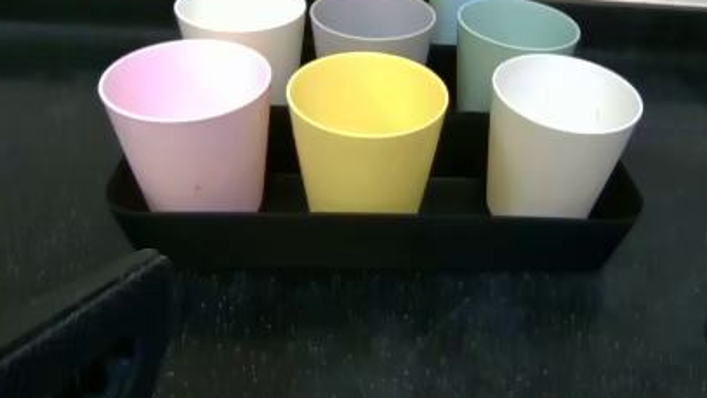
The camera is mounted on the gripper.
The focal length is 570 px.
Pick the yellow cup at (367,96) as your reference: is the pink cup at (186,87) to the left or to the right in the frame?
Left.
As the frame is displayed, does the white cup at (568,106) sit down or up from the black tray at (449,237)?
Up.
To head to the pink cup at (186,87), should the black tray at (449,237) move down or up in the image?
Up.
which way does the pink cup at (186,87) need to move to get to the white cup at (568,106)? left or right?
Right.
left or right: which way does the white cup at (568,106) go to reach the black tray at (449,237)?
Left.
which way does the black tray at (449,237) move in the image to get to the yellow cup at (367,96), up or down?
Up.
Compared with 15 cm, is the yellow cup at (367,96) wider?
No.
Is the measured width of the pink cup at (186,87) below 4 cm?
No.
